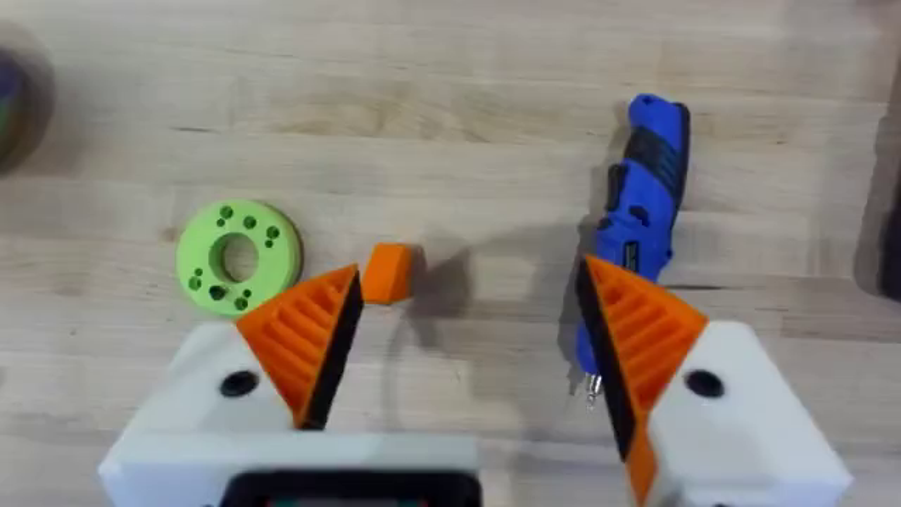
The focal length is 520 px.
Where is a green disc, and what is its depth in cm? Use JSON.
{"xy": [230, 218], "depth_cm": 38.4}
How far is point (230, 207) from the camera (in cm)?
38.5
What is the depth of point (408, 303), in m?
0.397
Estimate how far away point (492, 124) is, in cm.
40.4
